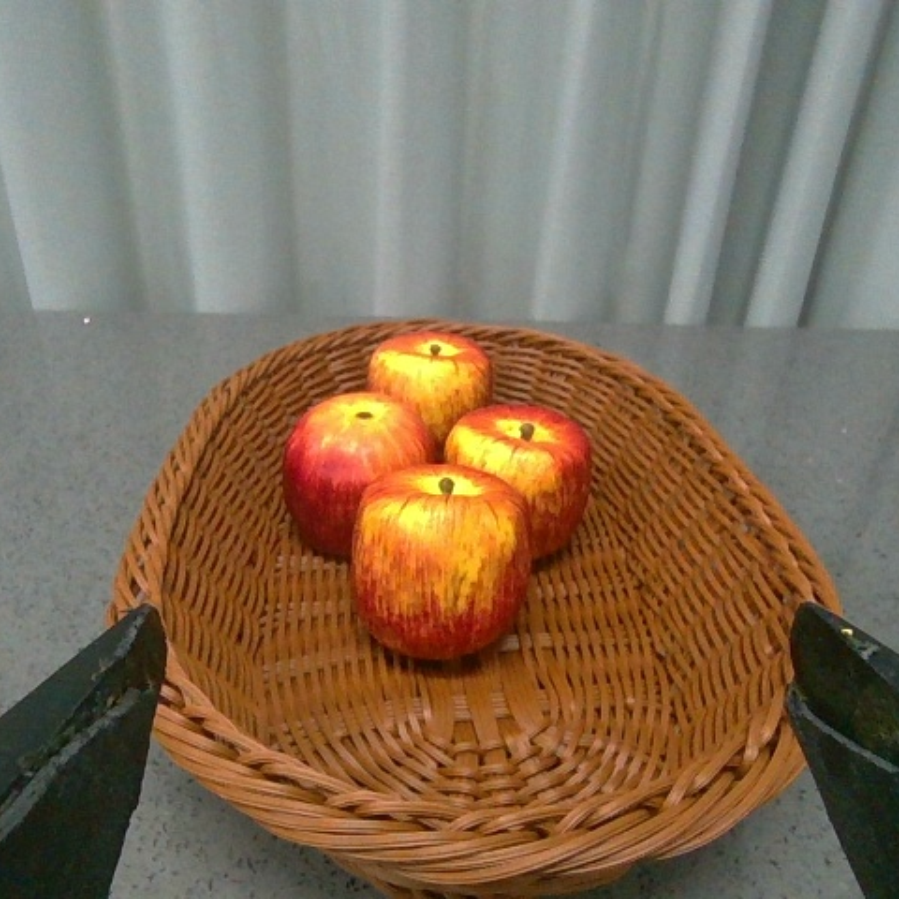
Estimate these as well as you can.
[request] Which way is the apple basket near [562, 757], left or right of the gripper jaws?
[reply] Right
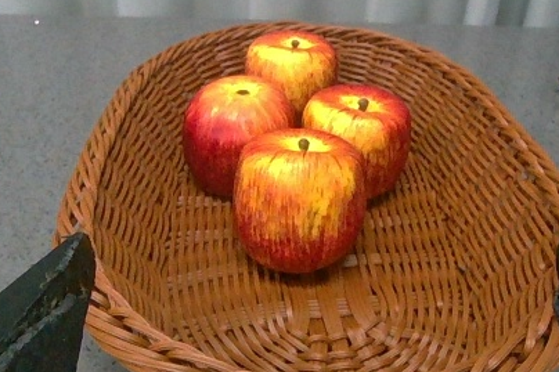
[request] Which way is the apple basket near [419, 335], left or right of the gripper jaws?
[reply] Right
